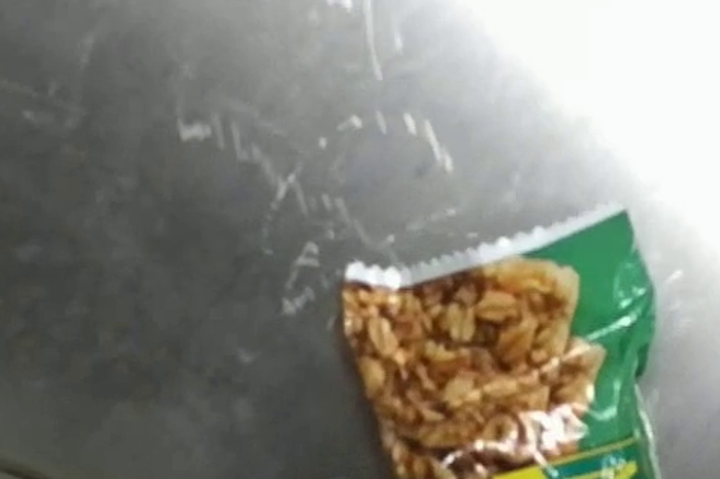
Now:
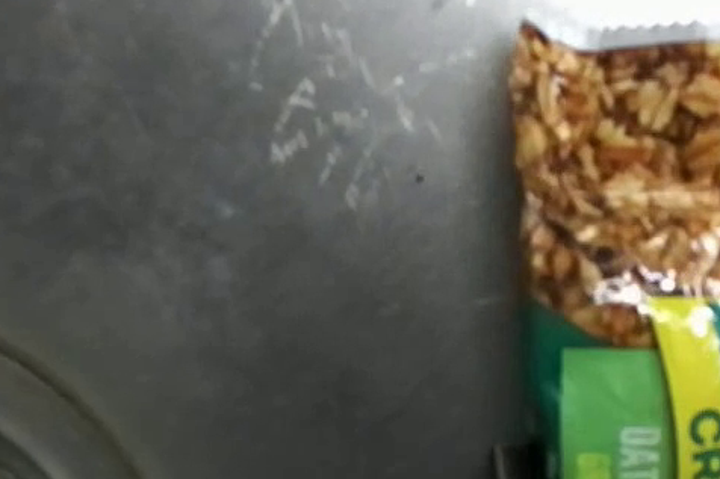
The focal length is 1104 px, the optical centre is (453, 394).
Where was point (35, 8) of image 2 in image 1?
[78, 197]
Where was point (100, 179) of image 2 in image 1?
[136, 337]
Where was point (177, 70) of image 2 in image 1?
[199, 241]
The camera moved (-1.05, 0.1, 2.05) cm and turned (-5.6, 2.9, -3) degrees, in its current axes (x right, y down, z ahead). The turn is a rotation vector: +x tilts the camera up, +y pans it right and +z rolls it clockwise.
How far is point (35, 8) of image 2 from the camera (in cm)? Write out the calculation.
In image 1: (78, 197)
Lens distortion: small
Without the rotation = (78, 197) rotated by (5.6, -2.9, 3) degrees = (19, 57)
Disparity in y = 57 - 8 = 49 px
Pixels from centre = 57 - 394 = -337 px
Depth = (focal length * move down - pixels from centre * move ahead) / disparity = (1104 * 0.1 - (-337) * 2.05) / 49 = (110.4 - (-690.85)) / 49 = 801.25 / 49 = 16.4 cm
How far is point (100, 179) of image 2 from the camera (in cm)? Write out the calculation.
In image 1: (136, 337)
Lens distortion: small
Without the rotation = (136, 337) rotated by (5.6, -2.9, 3) degrees = (77, 208)
Disparity in y = 208 - 179 = 29 px
Pixels from centre = 208 - 394 = -186 px
Depth = (focal length * move down - pixels from centre * move ahead) / disparity = (1104 * 0.1 - (-186) * 2.05) / 29 = (110.4 - (-381.3)) / 29 = 491.7 / 29 = 17.0 cm
